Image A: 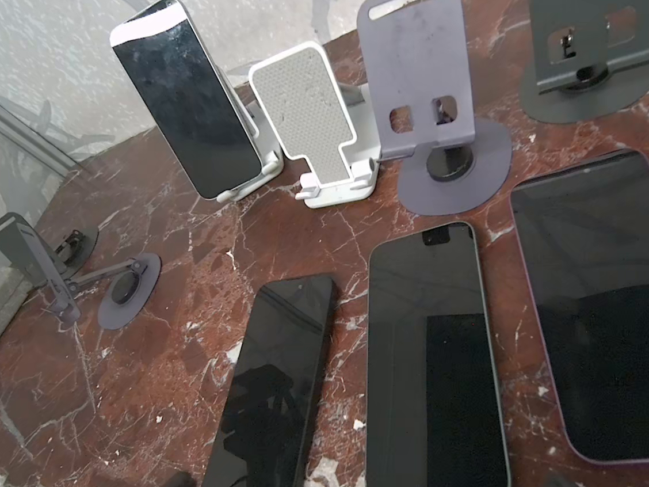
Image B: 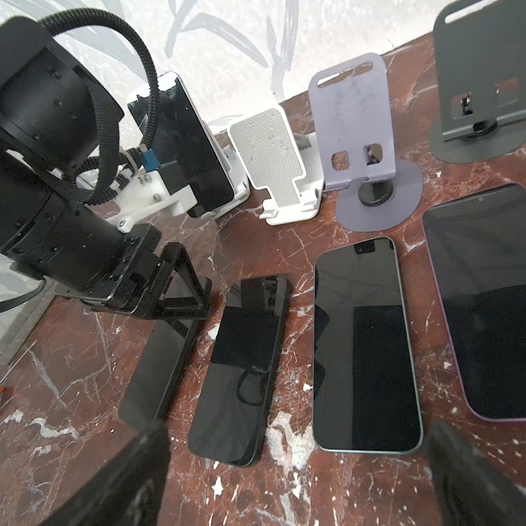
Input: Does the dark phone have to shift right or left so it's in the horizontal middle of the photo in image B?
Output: Left.
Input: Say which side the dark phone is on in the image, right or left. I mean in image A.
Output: Left.
